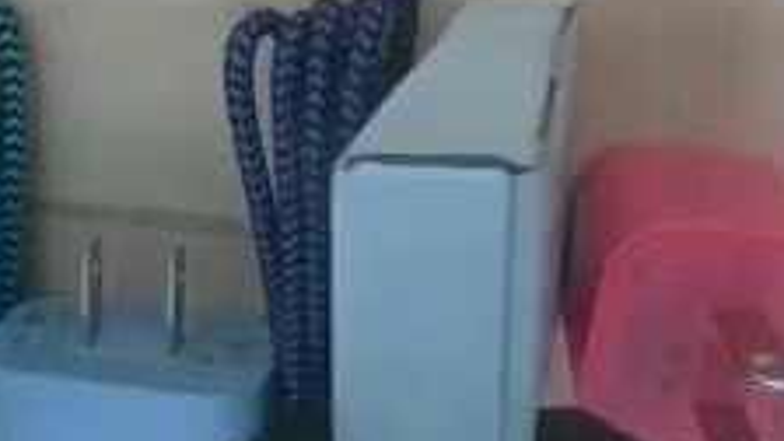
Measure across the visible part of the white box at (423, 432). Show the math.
Physical size ≈ 1.6 cm
Edges: (333, 426), (529, 440)
Size in the image = √((529 − 333)² + (440 − 426)²) = 196 px
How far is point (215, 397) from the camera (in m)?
0.16
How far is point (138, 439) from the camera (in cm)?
16.3
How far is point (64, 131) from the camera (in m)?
0.18
